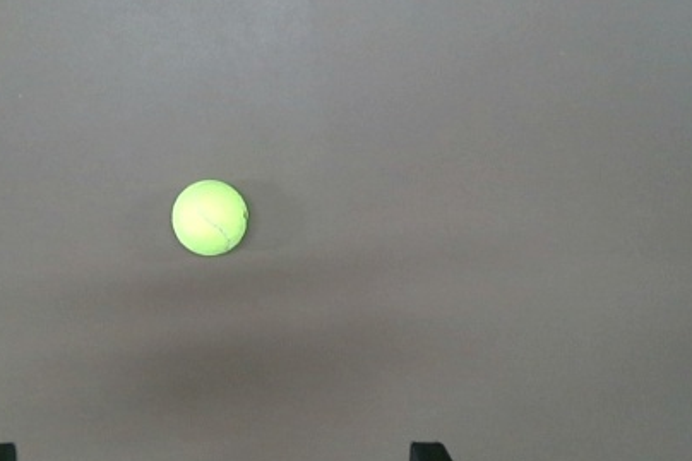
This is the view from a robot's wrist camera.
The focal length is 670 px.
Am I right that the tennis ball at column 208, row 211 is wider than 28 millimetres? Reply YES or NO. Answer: YES.
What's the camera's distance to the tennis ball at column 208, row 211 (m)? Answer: 0.555 metres.
